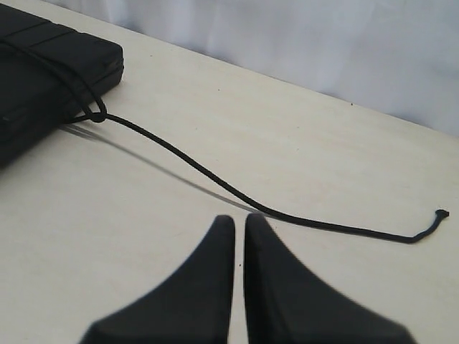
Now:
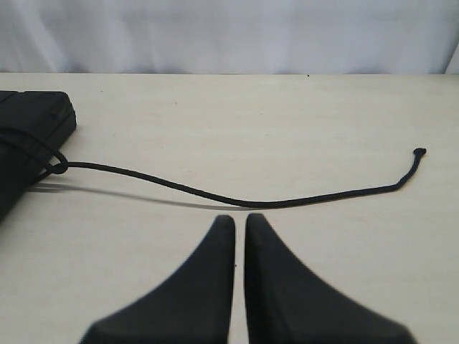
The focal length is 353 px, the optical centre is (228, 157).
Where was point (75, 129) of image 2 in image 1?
[119, 83]
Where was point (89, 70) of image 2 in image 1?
[144, 31]
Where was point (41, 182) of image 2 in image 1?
[75, 124]
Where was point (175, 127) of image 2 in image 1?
[213, 113]
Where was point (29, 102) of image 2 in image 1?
[86, 45]
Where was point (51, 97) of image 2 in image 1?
[107, 46]
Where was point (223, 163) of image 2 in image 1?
[251, 162]
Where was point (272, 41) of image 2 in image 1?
[329, 61]
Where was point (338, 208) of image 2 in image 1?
[351, 242]
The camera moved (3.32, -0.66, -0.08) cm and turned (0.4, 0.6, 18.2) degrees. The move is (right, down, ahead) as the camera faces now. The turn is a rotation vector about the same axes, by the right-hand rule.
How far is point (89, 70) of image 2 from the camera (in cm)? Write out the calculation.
Same point in image 1: (144, 31)
Lens distortion: small
With the camera's turn undone = (144, 31) rotated by (-0.4, -0.6, -18.2) degrees = (105, 66)
Shift in x = 105 − 89 = 16 px
Pixels from centre = 105 − 228 = -123 px
Depth = (focal length × move right − pixels from centre × move ahead) ÷ shift = (353 × 3.32 − (-123) × (-0.08)) ÷ 16 = (1171.96 − 9.84) ÷ 16 = 1162.12 ÷ 16 = 72.6 cm
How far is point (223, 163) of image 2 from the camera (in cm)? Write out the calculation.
Same point in image 1: (251, 162)
Lens distortion: small
With the camera's turn undone = (251, 162) rotated by (-0.4, -0.6, -18.2) degrees = (248, 158)
Shift in x = 248 − 223 = 25 px
Pixels from centre = 248 − 228 = 20 px
Depth = (focal length × move right − pixels from centre × move ahead) ÷ shift = (353 × 3.32 − 20 × (-0.08)) ÷ 25 = (1171.96 − (-1.6)) ÷ 25 = 1173.56 ÷ 25 = 46.9 cm
